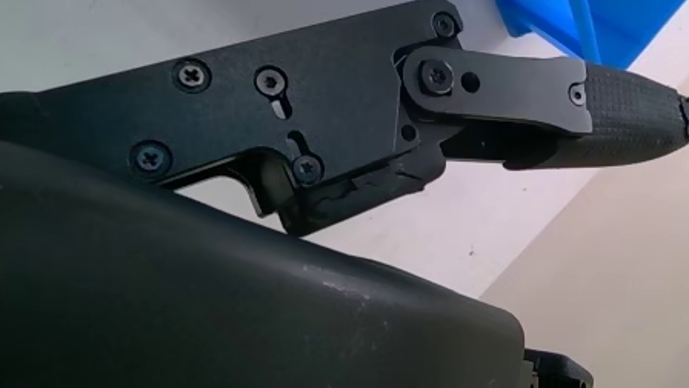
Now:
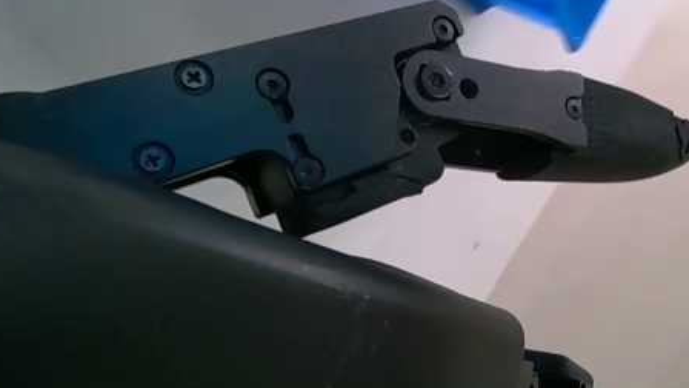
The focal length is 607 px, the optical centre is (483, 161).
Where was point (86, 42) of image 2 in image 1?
[158, 16]
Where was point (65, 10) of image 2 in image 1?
out of view
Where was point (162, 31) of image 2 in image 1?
[233, 15]
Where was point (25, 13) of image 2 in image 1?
out of view
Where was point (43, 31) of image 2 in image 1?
[119, 0]
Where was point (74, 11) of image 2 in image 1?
out of view
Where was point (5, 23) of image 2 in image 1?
out of view
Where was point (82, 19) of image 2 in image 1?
out of view
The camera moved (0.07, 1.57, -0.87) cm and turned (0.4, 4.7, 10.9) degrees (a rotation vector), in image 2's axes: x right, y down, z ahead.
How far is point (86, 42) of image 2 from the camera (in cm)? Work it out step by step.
Match in image 1: (158, 16)
Lens distortion: small
Without the rotation = (158, 16) rotated by (-0.4, -4.7, -10.9) degrees = (69, 85)
Shift in y = 85 - 42 = 43 px
Pixels from centre = 85 - 161 = -76 px
Depth = (focal length · move down - pixels from centre · move ahead) / shift = (607 · 1.57 - (-76) · (-0.87)) / 43 = (952.99 - 66.12) / 43 = 886.87 / 43 = 20.6 cm
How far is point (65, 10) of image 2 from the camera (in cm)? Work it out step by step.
Match in image 1: out of view, so can't triangulate
Depth by eye ≈ 19.1 cm
